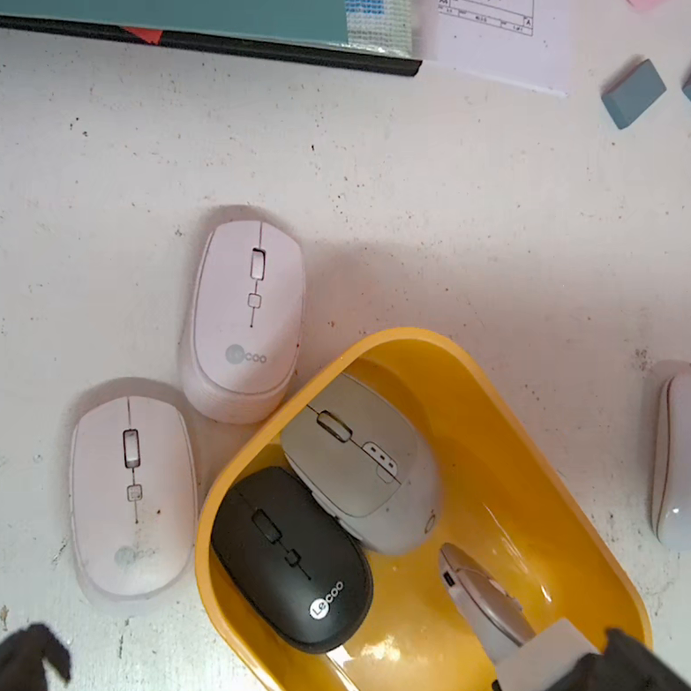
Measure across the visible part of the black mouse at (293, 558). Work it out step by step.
Physical span ~ 5.7 cm
Edge pixels: (247, 600), (336, 522)
Span in the image = sqrt((336 - 247)**2 + (600 - 522)**2) = 118 px
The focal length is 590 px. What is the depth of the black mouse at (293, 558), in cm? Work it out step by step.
Distance = focal length * physical span / span in the image = 590 * 5.7 / 118 = 28.5 cm
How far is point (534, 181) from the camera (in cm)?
38.7
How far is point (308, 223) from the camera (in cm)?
33.7
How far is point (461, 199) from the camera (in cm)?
36.9
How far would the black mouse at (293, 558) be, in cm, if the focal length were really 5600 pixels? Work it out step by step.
Distance = focal length * physical span / span in the image = 5600 * 5.7 / 118 = 270.5 cm
